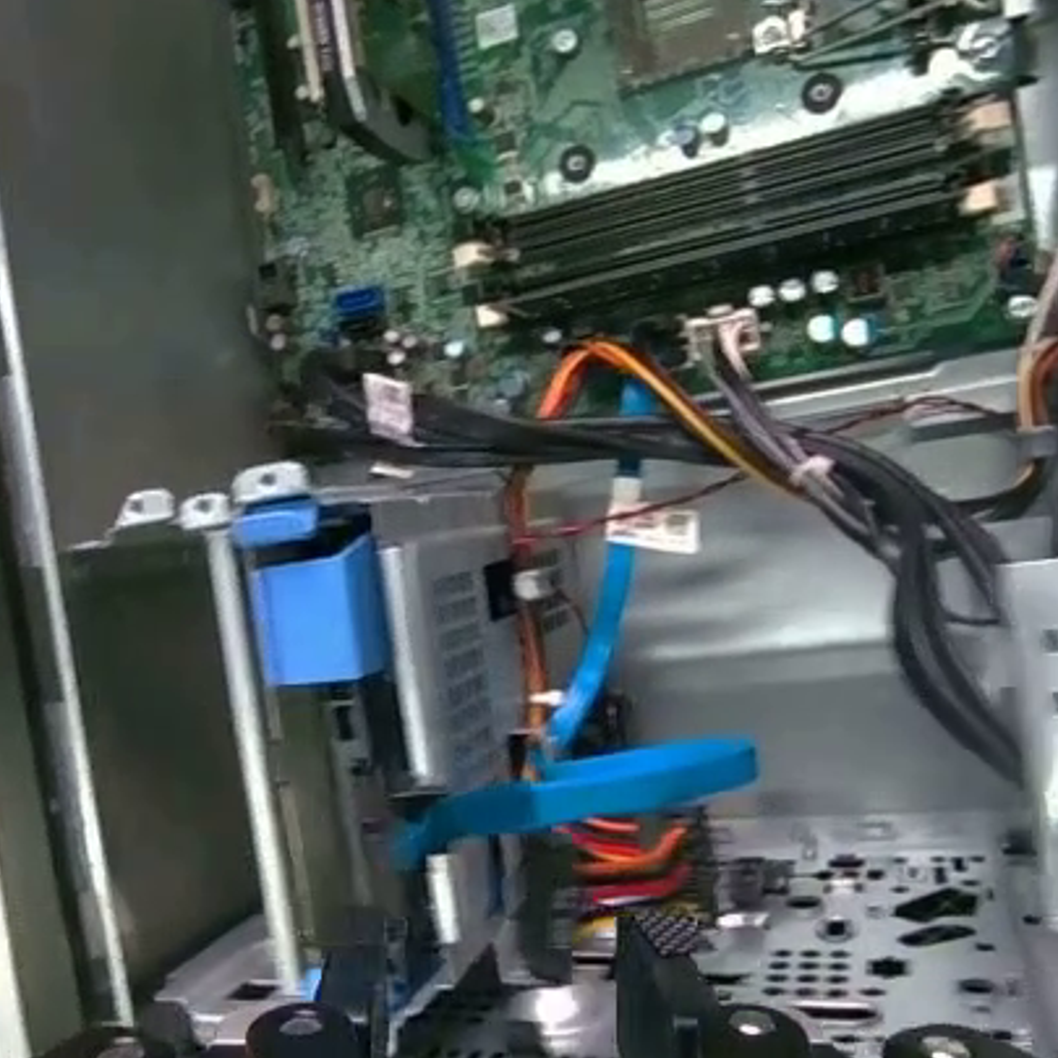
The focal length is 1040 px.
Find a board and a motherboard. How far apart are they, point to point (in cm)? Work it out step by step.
Board: pixel (555, 84), depth ≈ 33.3 cm
Motherboard: pixel (542, 134), depth ≈ 33.6 cm
Gap across the image ≈ 1.6 cm
Depth gap = 33.6 − 33.3 = 0.3 cm
Straight-line distance = √(gap across the image² + depth gap²) = √(1.6² + 0.3²) = 1.6 cm
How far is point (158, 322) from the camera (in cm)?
30.9
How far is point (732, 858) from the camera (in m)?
0.330
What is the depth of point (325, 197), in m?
0.368
